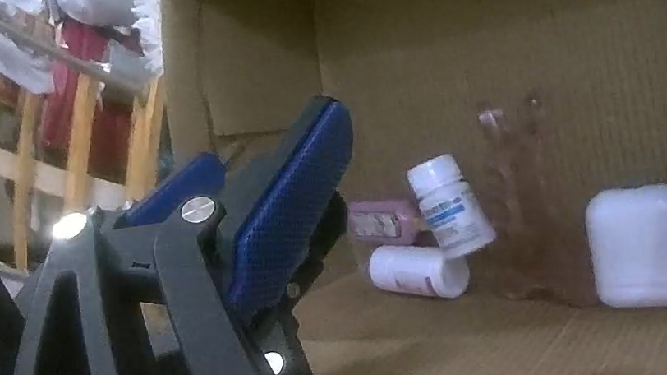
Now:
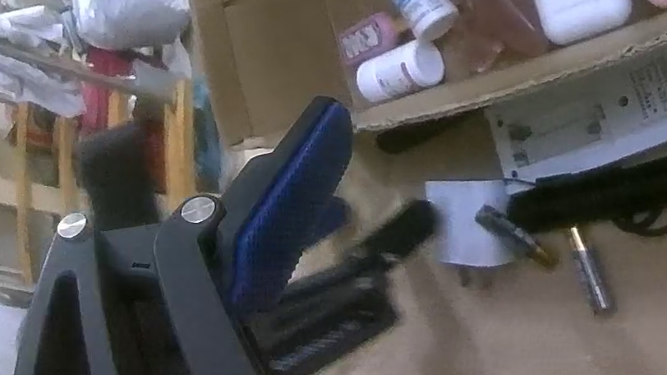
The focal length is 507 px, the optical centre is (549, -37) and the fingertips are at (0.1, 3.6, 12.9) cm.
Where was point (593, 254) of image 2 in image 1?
out of view
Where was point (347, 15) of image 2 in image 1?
[360, 187]
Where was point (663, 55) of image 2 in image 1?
out of view
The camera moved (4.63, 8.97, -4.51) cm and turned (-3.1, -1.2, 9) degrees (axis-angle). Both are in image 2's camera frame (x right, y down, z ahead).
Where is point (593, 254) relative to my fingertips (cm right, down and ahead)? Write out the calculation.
In image 1: out of view, so can't triangulate
Depth ≈ 19.2 cm
Right of the camera ≈ 1.9 cm
Down from the camera ≈ 12.5 cm
Offset = (right, down, depth) - fingertips = (1.9, 12.5, 19.2) - (0.1, 3.6, 12.9) = (1.8, 8.9, 6.3) cm
Would closing now pinch that exact spot? no
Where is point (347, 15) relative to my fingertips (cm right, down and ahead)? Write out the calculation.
In image 1: (360, 187)
Lens distortion: too large to triangulate
Depth ≈ 30.5 cm
Right of the camera ≈ -12.9 cm
Down from the camera ≈ 3.3 cm
Offset = (right, down, depth) - fingertips = (-12.9, 3.3, 30.5) - (0.1, 3.6, 12.9) = (-13.0, -0.3, 17.6) cm
Would closing now pinch that exact spot? no
